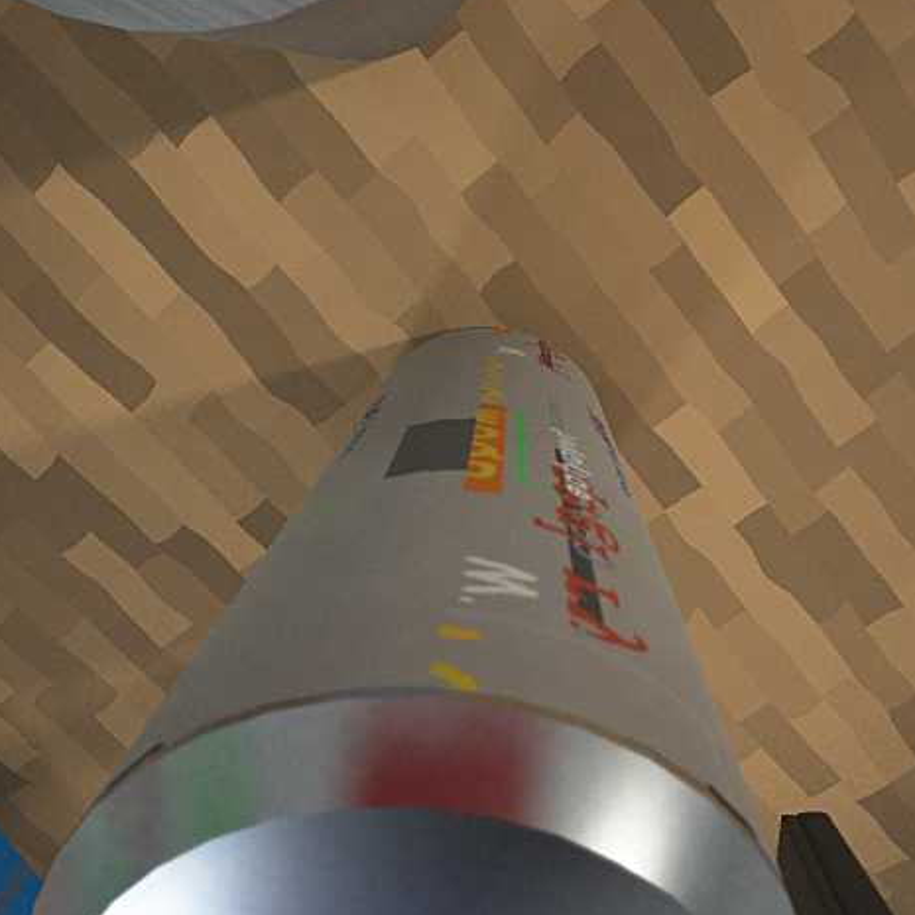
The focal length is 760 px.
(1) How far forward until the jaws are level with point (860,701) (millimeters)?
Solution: 94
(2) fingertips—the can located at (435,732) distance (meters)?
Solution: 0.061
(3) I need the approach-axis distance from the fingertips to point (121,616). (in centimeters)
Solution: 9.5
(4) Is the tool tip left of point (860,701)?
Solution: yes
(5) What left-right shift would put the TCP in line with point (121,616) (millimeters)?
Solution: left by 98
